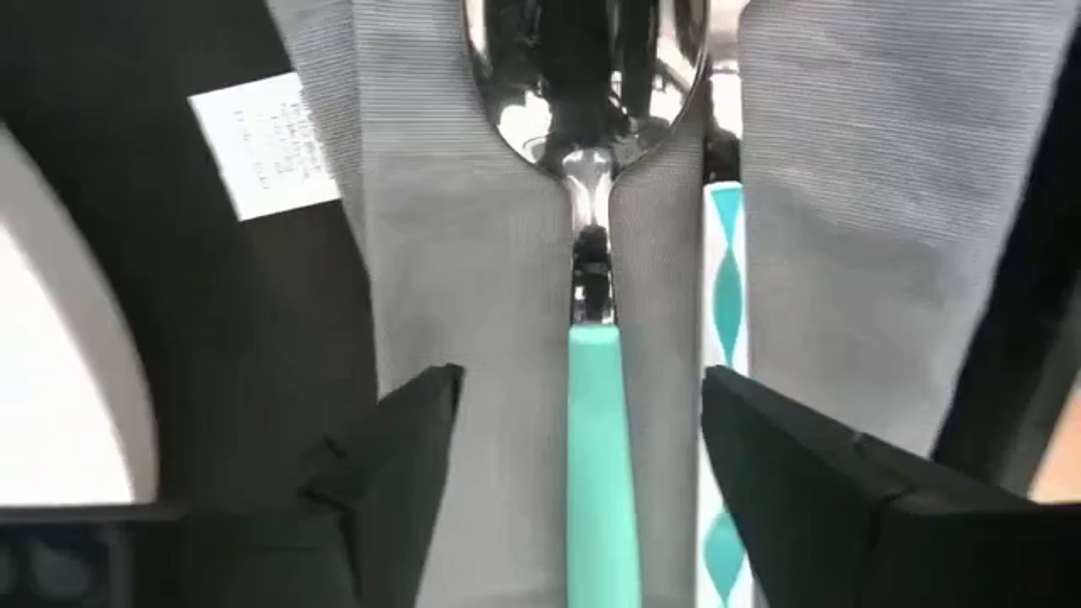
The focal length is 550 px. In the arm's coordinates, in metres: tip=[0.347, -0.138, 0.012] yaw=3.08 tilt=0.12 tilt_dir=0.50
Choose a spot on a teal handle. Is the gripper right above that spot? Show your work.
Teal handle: at (602, 526)
Going straight down, the gripper lands at: (592, 386)
Error right in the image ≈ 0.004 m
Error up in the image ≈ -0.036 m
Image right, in the arm's axes = (cos(yaw), sin(yaw)) = (cos(3.08), sin(3.08)) = (-0.998, 0.062)
Image up, in the arm's axes = (-sin(yaw), cos(yaw)) = (-0.062, -0.998)
Move = error right * image right + error up * image up = 0.004 * (-0.998, 0.062) + (-0.036) * (-0.062, -0.998) = (-0.002, 0.036) m
New position = tip + move = (0.347, -0.138) + (-0.002, 0.036) = (0.345, -0.102) m
Length of the move = sqrt((-0.002)^2 + 0.036^2) = 0.036 m
Lined up (within 0.02 m)? 0.036 >= 0.02, so no
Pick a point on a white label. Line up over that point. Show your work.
White label: at (254, 115)
Going straight down, the gripper lands at: (592, 386)
Error right in the image ≈ -0.067 m
Error up in the image ≈ 0.051 m
Image right, in the arm's axes = (cos(yaw), sin(yaw)) = (cos(3.08), sin(3.08)) = (-0.998, 0.062)
Image up, in the arm's axes = (-sin(yaw), cos(yaw)) = (-0.062, -0.998)
Move = error right * image right + error up * image up = -0.067 * (-0.998, 0.062) + 0.051 * (-0.062, -0.998) = (0.064, -0.055) m
New position = tip + move = (0.347, -0.138) + (0.064, -0.055) = (0.411, -0.193) m
Length of the move = sqrt(0.064^2 + (-0.055)^2) = 0.084 m
Already lined up (within 0.02 m)? 0.084 >= 0.02, so no
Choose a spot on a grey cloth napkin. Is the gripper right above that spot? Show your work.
Grey cloth napkin: at (460, 217)
Going straight down, the gripper lands at: (592, 386)
Error right in the image ≈ -0.026 m
Error up in the image ≈ 0.033 m
Image right, in the arm's axes = (cos(yaw), sin(yaw)) = (cos(3.08), sin(3.08)) = (-0.998, 0.062)
Image up, in the arm's axes = (-sin(yaw), cos(yaw)) = (-0.062, -0.998)
Move = error right * image right + error up * image up = -0.026 * (-0.998, 0.062) + 0.033 * (-0.062, -0.998) = (0.024, -0.035) m
New position = tip + move = (0.347, -0.138) + (0.024, -0.035) = (0.371, -0.173) m
Length of the move = sqrt(0.024^2 + (-0.035)^2) = 0.042 m
Lined up (within 0.02 m)? 0.042 >= 0.02, so no
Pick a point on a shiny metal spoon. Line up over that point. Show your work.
Shiny metal spoon: at (586, 65)
Going straight down, the gripper lands at: (592, 386)
Error right in the image ≈ -0.004 m
Error up in the image ≈ 0.060 m
Image right, in the arm's axes = (cos(yaw), sin(yaw)) = (cos(3.08), sin(3.08)) = (-0.998, 0.062)
Image up, in the arm's axes = (-sin(yaw), cos(yaw)) = (-0.062, -0.998)
Move = error right * image right + error up * image up = -0.004 * (-0.998, 0.062) + 0.060 * (-0.062, -0.998) = (0.000, -0.060) m
New position = tip + move = (0.347, -0.138) + (0.000, -0.060) = (0.347, -0.198) m
Length of the move = sqrt(0.000^2 + (-0.060)^2) = 0.060 m
Already lined up (within 0.02 m)? 0.060 >= 0.02, so no
